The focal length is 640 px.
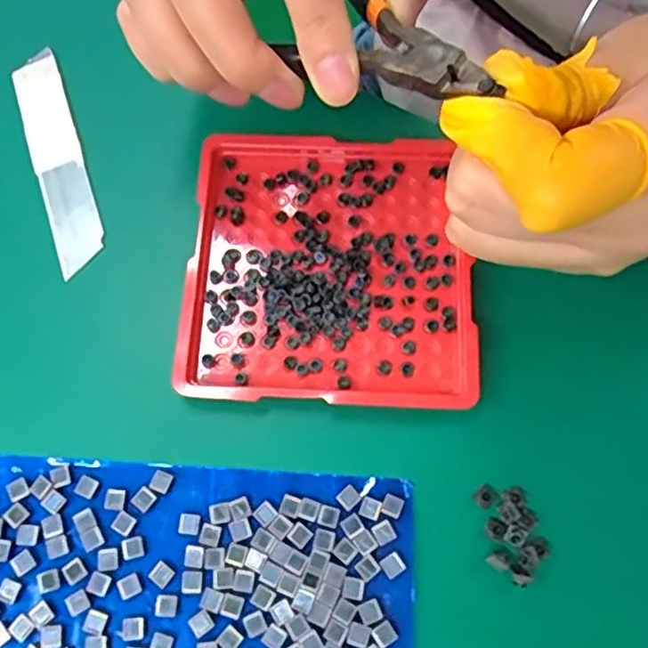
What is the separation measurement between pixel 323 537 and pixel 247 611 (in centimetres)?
3.1

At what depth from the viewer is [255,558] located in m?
0.20

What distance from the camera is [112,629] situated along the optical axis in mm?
194

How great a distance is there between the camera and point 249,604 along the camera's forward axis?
0.20 metres

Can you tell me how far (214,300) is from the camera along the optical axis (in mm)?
227

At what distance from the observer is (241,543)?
0.20m

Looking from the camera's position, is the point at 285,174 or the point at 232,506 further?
the point at 285,174

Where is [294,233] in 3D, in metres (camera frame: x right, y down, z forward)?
(-0.011, -0.033, 0.235)

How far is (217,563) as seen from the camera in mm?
198

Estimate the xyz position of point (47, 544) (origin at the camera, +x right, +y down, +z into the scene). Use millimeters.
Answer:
(-86, 69, 200)

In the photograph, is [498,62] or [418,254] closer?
[498,62]

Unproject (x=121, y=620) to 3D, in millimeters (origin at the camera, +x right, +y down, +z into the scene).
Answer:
(-61, 90, 194)

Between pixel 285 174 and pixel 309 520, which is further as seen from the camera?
pixel 285 174

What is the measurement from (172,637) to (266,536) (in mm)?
40

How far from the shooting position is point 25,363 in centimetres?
66.0

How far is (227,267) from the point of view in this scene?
0.759ft

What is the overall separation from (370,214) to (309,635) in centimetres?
14.3

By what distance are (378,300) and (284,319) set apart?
3.4 cm

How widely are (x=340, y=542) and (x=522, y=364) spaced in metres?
0.09

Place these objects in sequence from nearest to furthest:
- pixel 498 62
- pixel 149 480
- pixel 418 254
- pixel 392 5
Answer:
1. pixel 498 62
2. pixel 392 5
3. pixel 149 480
4. pixel 418 254

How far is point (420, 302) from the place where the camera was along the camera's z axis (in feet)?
0.74

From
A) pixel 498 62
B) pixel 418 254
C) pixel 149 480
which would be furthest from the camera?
pixel 418 254

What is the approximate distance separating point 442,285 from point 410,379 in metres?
0.04
